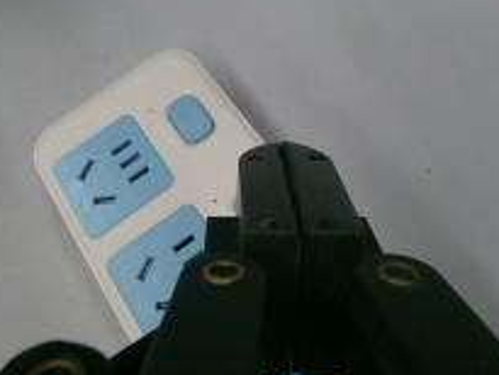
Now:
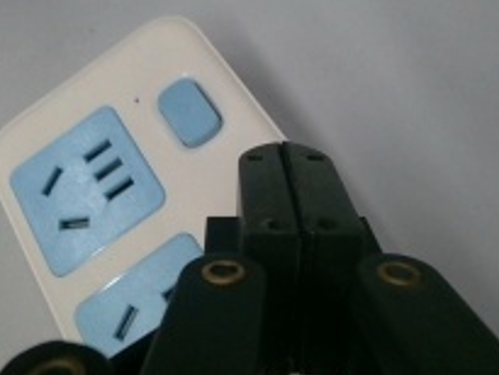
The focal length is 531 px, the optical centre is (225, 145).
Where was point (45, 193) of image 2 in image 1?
[80, 178]
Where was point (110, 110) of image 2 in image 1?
[130, 117]
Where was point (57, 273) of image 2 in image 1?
[91, 236]
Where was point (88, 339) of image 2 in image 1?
[116, 283]
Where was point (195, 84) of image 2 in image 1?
[195, 99]
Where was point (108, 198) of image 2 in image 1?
[130, 181]
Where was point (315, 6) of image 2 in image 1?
[282, 42]
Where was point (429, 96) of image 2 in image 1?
[366, 110]
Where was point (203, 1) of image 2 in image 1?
[195, 36]
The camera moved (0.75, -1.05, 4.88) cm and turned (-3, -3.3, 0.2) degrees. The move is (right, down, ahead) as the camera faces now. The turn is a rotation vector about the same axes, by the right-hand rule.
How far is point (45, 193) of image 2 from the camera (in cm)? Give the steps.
Same point in image 1: (80, 178)
Lens distortion: small
With the camera's turn undone = (80, 178) rotated by (3, 3.3, -0.2) degrees = (113, 150)
Parallax in x = 113 - 45 = 68 px
Pixels from centre = 113 - 225 = -112 px
Depth = (focal length * move right - pixels from centre * move ahead) / parallax = (531 * 0.75 - (-112) * 4.88) / 68 = (398.25 - (-546.56)) / 68 = 944.81 / 68 = 13.9 cm
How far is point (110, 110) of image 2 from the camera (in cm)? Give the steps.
Same point in image 1: (130, 117)
Lens distortion: small
With the camera's turn undone = (130, 117) rotated by (3, 3.3, -0.2) degrees = (161, 90)
Parallax in x = 161 - 110 = 51 px
Pixels from centre = 161 - 225 = -64 px
Depth = (focal length * move right - pixels from centre * move ahead) / parallax = (531 * 0.75 - (-64) * 4.88) / 51 = (398.25 - (-312.32)) / 51 = 710.57 / 51 = 13.9 cm
